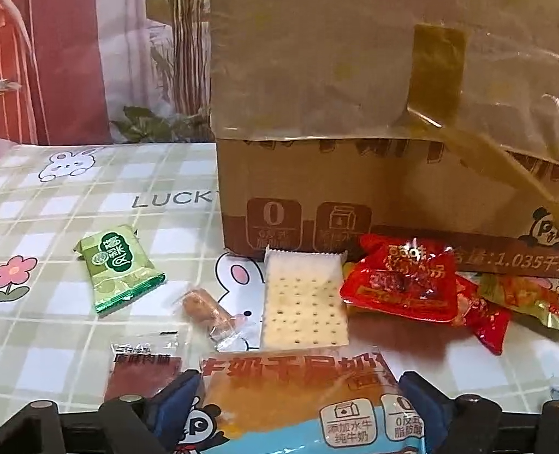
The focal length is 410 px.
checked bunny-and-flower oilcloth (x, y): x=7, y=218
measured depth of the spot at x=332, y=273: 0.251 metres
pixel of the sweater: Not visible
